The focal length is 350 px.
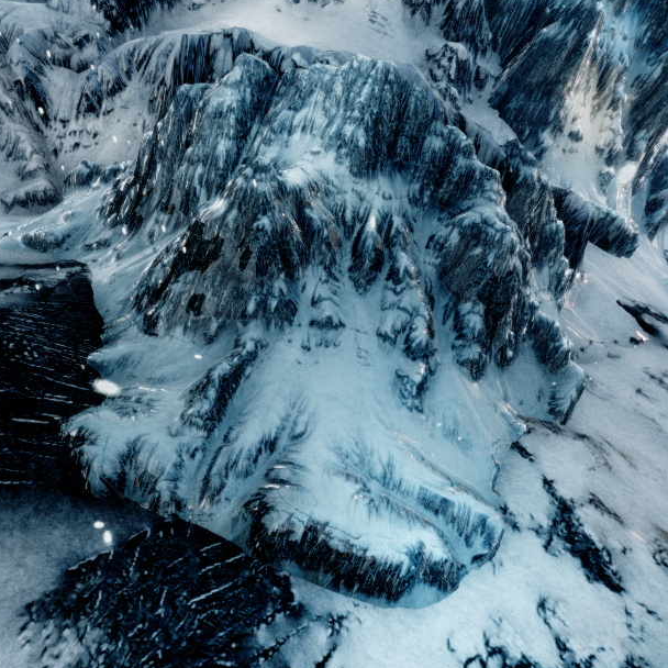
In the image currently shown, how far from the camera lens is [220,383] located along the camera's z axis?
4.74 meters

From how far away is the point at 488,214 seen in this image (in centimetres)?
662

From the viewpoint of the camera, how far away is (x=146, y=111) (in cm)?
947

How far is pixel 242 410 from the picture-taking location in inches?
193

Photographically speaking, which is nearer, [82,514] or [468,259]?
[82,514]

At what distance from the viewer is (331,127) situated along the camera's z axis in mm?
6879

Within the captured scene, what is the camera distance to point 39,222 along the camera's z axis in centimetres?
850

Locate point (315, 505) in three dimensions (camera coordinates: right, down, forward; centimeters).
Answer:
(-20, 194, 401)

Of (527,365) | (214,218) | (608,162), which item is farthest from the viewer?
(608,162)

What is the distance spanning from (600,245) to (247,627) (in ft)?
58.6

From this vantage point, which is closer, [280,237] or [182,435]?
[182,435]

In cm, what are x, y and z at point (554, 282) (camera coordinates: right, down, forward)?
(594, -139, 944)

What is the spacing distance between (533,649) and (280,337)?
4926 mm

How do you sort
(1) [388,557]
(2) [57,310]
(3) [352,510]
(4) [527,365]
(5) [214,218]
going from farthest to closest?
(4) [527,365] > (2) [57,310] > (5) [214,218] > (3) [352,510] > (1) [388,557]

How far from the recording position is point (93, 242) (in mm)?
8047

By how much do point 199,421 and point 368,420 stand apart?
2333 mm

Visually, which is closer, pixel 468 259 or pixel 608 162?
pixel 468 259

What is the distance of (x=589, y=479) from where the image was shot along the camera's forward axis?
5.93 m

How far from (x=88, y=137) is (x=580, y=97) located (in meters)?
19.7

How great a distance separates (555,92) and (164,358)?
61.9ft

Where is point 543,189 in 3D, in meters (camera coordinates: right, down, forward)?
(5.14, -3.56, 8.57)

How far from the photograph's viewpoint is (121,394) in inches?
198

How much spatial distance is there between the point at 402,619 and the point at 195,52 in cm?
1098
